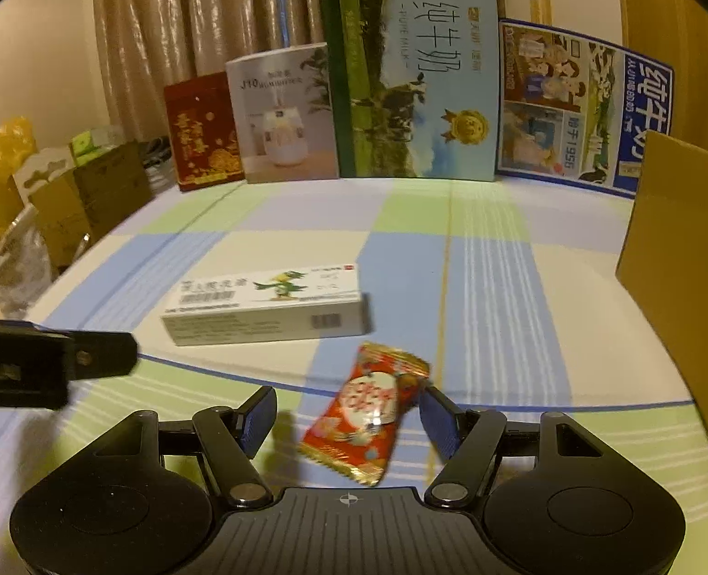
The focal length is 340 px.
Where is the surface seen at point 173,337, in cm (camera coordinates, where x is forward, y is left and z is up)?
(20.1, 11.7, -3.1)

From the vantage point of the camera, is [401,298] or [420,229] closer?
[401,298]

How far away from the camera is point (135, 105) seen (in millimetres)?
1287

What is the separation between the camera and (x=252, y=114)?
1.295ft

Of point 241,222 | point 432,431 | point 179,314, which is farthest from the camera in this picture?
point 241,222

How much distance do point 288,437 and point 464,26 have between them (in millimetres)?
425

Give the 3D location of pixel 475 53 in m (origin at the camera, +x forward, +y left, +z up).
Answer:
(0.312, -0.139, 0.271)

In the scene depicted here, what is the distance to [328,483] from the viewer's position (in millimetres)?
130

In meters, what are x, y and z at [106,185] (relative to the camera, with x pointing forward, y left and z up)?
(0.866, 0.786, 0.345)

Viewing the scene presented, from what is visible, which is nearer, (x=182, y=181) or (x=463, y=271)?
(x=463, y=271)

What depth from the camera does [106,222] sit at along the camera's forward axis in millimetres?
874

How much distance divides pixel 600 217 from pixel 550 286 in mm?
191

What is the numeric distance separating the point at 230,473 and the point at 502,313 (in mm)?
194

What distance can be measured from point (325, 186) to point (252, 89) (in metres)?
0.163

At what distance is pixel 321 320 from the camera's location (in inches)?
7.74

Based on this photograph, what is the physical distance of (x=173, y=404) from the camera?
0.167 m

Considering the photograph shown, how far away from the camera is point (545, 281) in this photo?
233mm

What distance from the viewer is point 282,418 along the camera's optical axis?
159mm

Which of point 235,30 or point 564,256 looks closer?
point 564,256

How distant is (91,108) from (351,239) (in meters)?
1.945

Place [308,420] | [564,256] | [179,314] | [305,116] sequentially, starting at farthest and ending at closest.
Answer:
1. [305,116]
2. [564,256]
3. [179,314]
4. [308,420]

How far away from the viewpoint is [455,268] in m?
0.252

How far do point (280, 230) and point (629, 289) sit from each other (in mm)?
317
